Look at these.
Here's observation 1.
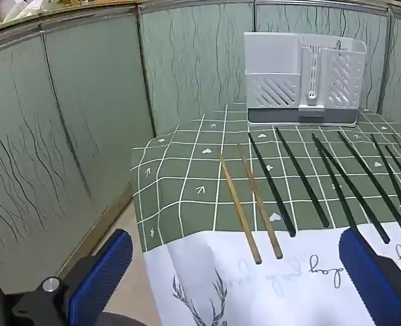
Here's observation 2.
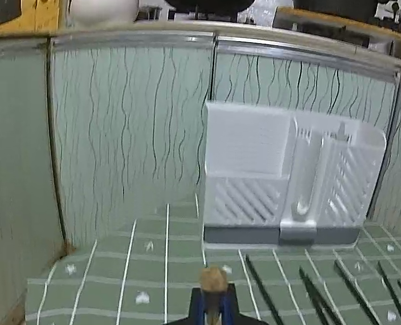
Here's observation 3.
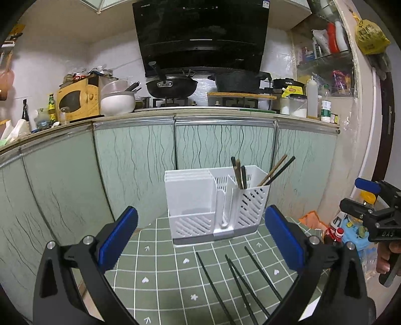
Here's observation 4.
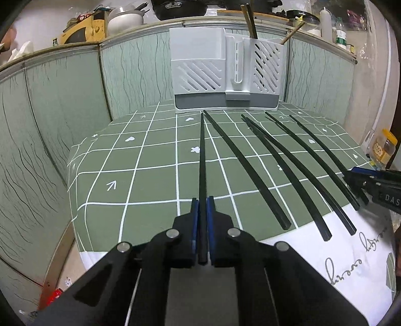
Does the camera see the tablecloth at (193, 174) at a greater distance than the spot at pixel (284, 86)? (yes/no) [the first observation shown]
no

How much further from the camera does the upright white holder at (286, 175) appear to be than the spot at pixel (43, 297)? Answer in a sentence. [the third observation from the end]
The upright white holder at (286, 175) is 86 mm farther back.

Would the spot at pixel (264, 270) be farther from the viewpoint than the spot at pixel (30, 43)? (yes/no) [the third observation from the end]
no

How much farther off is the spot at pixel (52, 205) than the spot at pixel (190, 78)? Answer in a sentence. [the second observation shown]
Depth difference is 155 mm.

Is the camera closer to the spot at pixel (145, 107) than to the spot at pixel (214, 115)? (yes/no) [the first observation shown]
no

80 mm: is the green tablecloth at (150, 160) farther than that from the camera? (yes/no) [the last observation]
yes

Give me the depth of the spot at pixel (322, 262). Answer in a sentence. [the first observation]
It's 221 mm away.

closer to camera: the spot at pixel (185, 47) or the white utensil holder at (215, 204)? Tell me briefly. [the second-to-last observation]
Going with the white utensil holder at (215, 204).

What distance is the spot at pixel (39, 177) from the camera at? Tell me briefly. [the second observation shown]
Looks like 810 mm.

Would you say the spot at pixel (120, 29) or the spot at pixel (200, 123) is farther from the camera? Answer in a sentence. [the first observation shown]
I think the spot at pixel (120, 29).

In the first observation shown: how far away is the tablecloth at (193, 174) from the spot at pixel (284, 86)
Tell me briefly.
Just about 238 mm.

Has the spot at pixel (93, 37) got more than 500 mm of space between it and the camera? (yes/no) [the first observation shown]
yes

